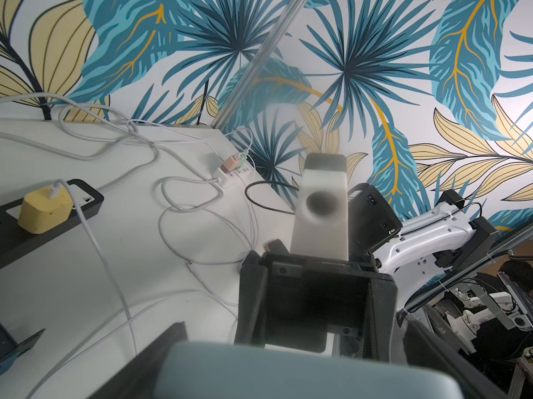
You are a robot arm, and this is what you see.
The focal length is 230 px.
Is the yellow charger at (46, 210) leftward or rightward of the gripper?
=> left
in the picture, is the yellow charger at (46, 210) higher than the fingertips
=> yes
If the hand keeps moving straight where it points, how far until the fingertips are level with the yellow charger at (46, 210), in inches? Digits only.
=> 6.3
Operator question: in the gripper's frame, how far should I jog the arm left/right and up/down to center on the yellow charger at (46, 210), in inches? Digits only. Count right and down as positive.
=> [-11.0, 1.4]
